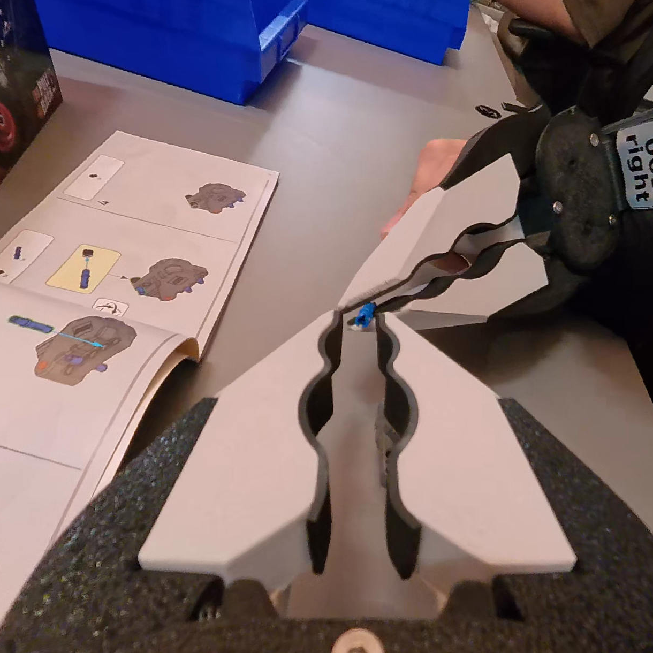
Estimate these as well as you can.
1. Estimate depth: pixel <76, 495>. No need to be exact.
The z-distance from the camera to pixel <76, 495> is 15 cm.
2. Camera-wise, pixel <526, 533> or the table at <348, 137>, which is closer?
Between pixel <526, 533> and the table at <348, 137>, the one closer to the camera is pixel <526, 533>.
3. Which one is closer to the lens, pixel <167, 644> or pixel <222, 196>, in this image?
In this photo, of pixel <167, 644> and pixel <222, 196>, the one closer to the camera is pixel <167, 644>.
